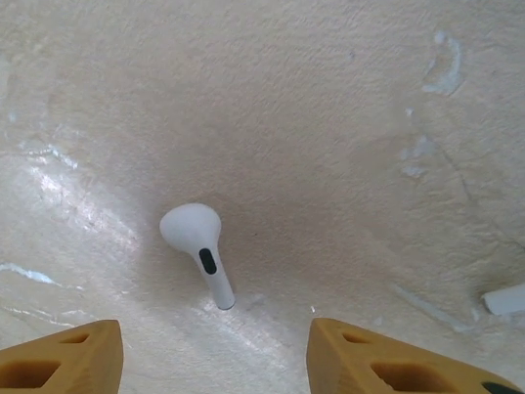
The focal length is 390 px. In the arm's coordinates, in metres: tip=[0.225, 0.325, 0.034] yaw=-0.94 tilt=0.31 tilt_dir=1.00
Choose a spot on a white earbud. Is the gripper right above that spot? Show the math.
White earbud: at (196, 244)
Where the gripper would land: (224, 297)
Gap right in the picture ≈ -0.006 m
Gap up in the picture ≈ 0.021 m
Picture right, in the arm's axes = (cos(yaw), sin(yaw)) = (cos(-0.94), sin(-0.94)) = (0.590, -0.808)
Picture up, in the arm's axes = (-sin(yaw), cos(yaw)) = (0.808, 0.590)
Move = gap right × picture right + gap up × picture up = -0.006 × (0.590, -0.808) + 0.021 × (0.808, 0.590) = (0.013, 0.017) m
New position = tip + move = (0.225, 0.325) + (0.013, 0.017) = (0.238, 0.342) m
Length of the move = √(0.013² + 0.017²) = 0.021 m
Lined up (within 0.02 m)? 0.021 ≥ 0.02, so no
